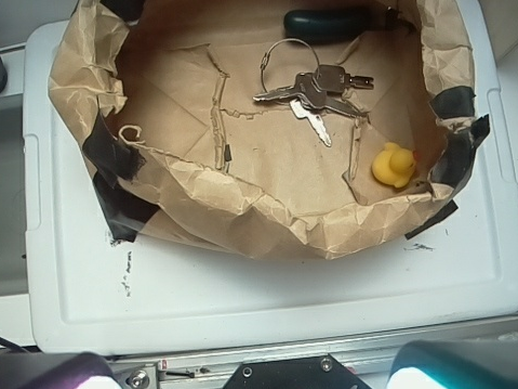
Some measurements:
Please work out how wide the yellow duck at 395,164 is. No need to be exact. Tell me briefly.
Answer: About 33 mm.
